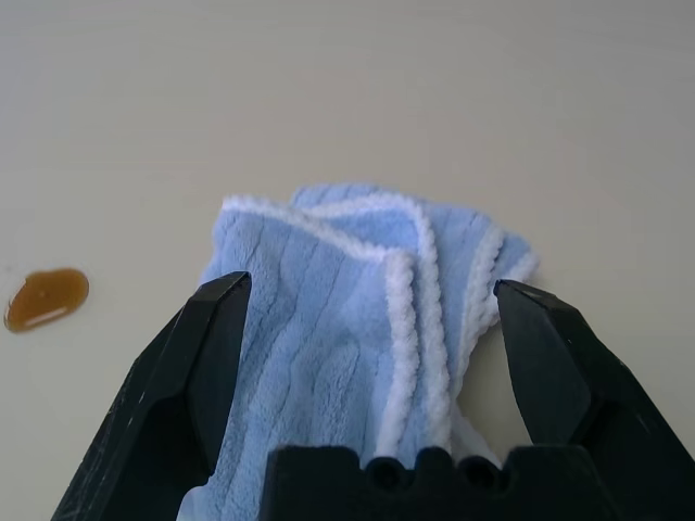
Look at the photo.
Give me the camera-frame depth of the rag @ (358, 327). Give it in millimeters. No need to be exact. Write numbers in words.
one hundred forty-eight millimetres
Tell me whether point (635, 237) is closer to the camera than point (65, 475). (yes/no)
no
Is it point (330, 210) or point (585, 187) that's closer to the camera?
point (330, 210)
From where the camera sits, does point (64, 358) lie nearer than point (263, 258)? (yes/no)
no
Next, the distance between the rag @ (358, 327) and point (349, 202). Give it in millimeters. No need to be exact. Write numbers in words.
fifty-six millimetres
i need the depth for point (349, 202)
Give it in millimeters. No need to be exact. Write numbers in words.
one hundred seventy-eight millimetres
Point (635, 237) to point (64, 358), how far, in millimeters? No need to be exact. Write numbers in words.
two hundred eighty-nine millimetres
